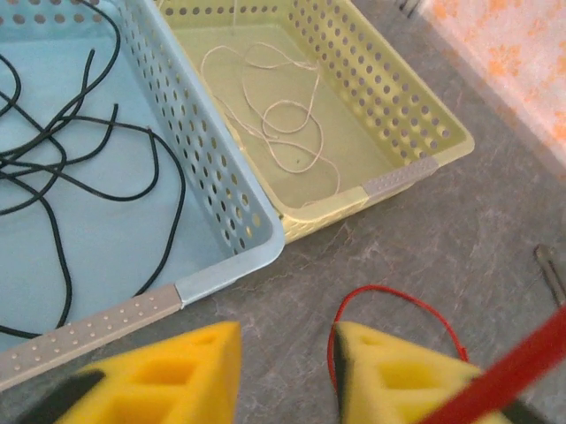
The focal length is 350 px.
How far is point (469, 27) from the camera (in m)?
0.569
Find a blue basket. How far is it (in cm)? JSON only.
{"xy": [231, 236], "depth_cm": 23.8}
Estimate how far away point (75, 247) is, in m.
0.228
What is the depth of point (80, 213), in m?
0.240
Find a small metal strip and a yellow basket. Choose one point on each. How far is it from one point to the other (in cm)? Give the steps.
Small metal strip: pixel (38, 355), depth ≈ 12.8 cm
Yellow basket: pixel (390, 132), depth ≈ 35.9 cm
Gap in the image plane ≈ 24.7 cm
Depth gap = 35.9 - 12.8 = 23.1 cm
Straight-line distance = sqrt(gap in the image plane^2 + depth gap^2) = sqrt(24.7^2 + 23.1^2) = 33.8 cm
